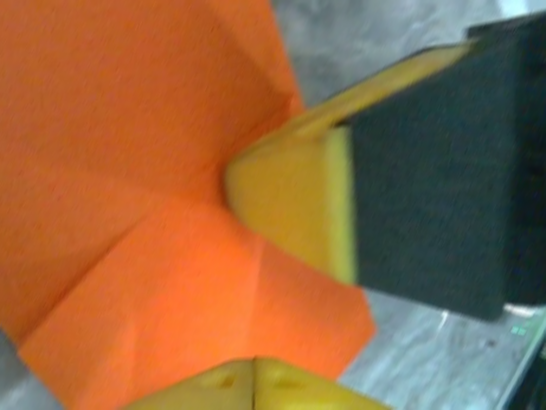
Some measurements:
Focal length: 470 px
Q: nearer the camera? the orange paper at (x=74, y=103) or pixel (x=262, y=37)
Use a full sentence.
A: Comparing the orange paper at (x=74, y=103) with pixel (x=262, y=37), the nearer to the camera is the orange paper at (x=74, y=103).
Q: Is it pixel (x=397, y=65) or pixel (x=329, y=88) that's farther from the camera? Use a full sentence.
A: From the camera's viewpoint, the farther of pixel (x=397, y=65) and pixel (x=329, y=88) is pixel (x=329, y=88).
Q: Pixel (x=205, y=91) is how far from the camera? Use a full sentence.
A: Pixel (x=205, y=91) is at a depth of 0.118 meters.
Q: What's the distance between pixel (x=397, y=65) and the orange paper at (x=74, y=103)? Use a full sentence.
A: Measured point to point, pixel (x=397, y=65) and the orange paper at (x=74, y=103) are 0.083 meters apart.
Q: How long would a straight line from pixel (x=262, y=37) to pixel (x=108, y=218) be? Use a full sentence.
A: Pixel (x=262, y=37) and pixel (x=108, y=218) are 0.065 meters apart.
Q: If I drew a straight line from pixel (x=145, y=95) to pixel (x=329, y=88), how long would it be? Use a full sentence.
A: The vector from pixel (x=145, y=95) to pixel (x=329, y=88) has a length of 0.065 meters.
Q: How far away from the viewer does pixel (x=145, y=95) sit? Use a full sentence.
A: Pixel (x=145, y=95) lies at roughly 0.107 meters from the camera.
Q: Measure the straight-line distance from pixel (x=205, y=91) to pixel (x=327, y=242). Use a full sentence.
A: Measured in 3D, the distance from pixel (x=205, y=91) to pixel (x=327, y=242) is 0.050 meters.
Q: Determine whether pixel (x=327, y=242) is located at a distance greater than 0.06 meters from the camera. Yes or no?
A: Yes
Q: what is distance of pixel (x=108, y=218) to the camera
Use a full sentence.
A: The estimated depth of pixel (x=108, y=218) from the camera is 0.104 meters.
